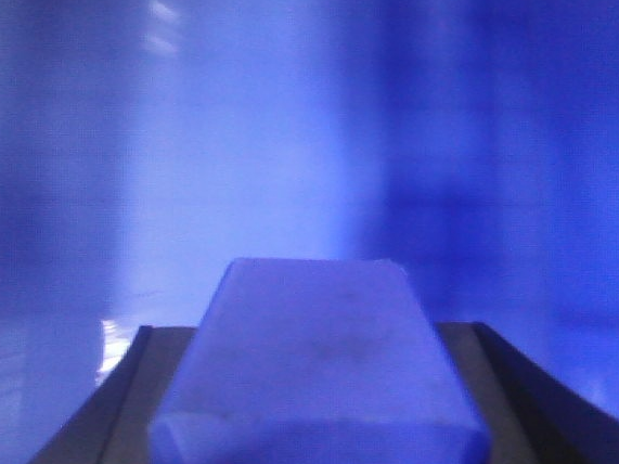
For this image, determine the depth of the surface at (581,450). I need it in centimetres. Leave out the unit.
7.0
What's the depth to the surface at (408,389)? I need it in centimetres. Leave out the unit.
7.0
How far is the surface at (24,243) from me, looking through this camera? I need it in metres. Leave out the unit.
0.272
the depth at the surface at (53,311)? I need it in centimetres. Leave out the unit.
26.8
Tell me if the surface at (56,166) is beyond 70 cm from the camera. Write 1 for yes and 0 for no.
0
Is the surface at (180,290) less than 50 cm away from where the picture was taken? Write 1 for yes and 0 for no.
1
